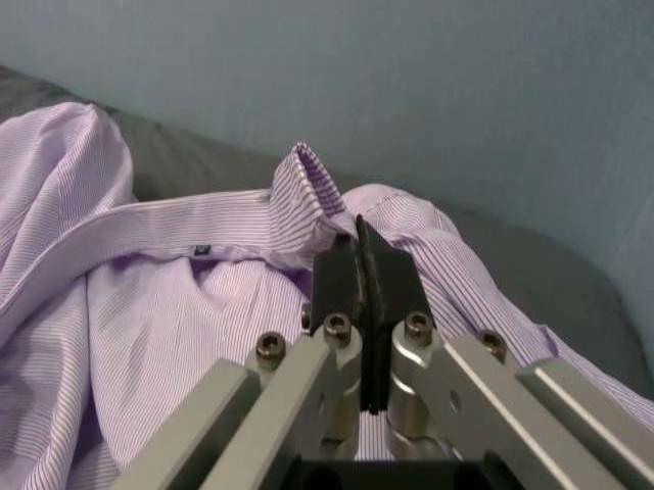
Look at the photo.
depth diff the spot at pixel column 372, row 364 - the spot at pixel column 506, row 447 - 0.04 m.
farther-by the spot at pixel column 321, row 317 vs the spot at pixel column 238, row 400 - 0.03 m.
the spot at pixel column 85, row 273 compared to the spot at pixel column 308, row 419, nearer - The spot at pixel column 308, row 419.
